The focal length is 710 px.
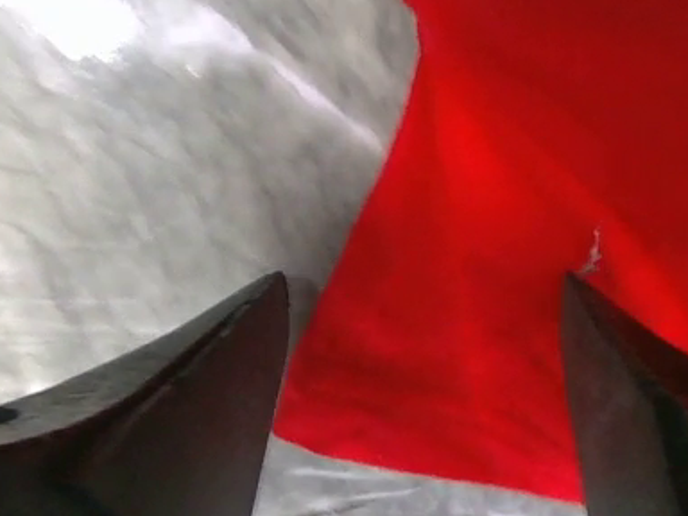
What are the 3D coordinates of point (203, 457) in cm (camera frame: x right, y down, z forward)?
(-1.9, 2.7, 10.3)

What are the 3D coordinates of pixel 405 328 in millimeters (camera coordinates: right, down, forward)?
(14, 15, 154)

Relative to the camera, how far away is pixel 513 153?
0.139 m

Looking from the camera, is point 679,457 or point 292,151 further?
point 292,151

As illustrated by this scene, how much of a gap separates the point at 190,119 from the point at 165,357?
60mm

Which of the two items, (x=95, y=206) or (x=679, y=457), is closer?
(x=679, y=457)

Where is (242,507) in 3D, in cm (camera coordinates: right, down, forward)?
(-1.6, 4.0, 12.1)

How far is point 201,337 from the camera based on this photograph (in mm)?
110

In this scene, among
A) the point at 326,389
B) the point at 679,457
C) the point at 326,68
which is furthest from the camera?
the point at 326,389

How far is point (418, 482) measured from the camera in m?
0.174

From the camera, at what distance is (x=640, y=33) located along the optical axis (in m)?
0.131

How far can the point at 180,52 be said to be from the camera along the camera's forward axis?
0.142 meters

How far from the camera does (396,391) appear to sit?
0.526ft

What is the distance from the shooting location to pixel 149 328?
16.0 cm

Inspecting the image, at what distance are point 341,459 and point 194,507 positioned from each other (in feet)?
0.247

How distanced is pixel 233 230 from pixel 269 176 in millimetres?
14

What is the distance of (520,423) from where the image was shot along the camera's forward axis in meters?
0.162

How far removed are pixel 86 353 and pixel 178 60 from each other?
6.6 centimetres

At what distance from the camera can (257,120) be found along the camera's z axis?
14.6 cm

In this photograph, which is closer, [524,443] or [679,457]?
[679,457]

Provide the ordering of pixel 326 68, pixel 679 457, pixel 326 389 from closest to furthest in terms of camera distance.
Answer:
1. pixel 679 457
2. pixel 326 68
3. pixel 326 389

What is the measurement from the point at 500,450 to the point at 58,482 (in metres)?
0.119

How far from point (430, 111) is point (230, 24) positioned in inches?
1.70
